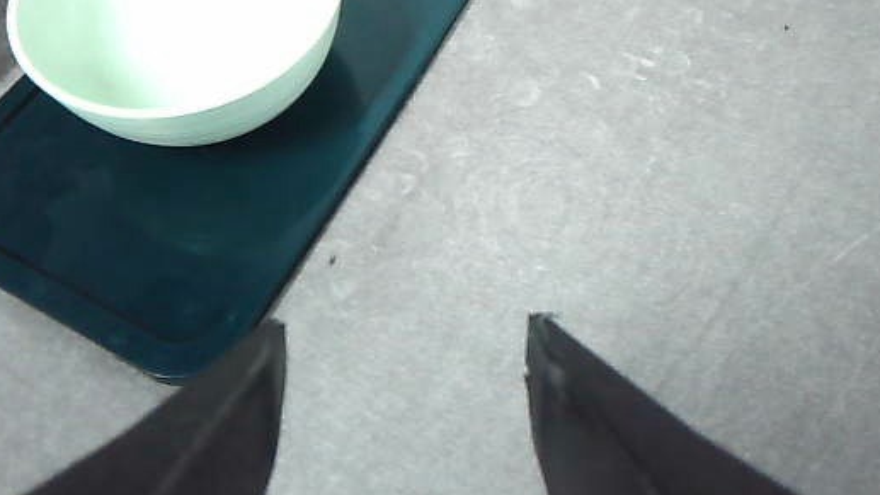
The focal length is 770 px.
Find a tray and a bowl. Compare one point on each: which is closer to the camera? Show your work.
Tray: at (155, 249), depth ≈ 31.2 cm
Bowl: at (174, 7), depth ≈ 35.9 cm
Compare the depths: 31.2 < 35.9
Closer to the camera: tray
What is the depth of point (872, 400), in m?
0.274
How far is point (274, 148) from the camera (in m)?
0.335
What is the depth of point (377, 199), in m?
0.324
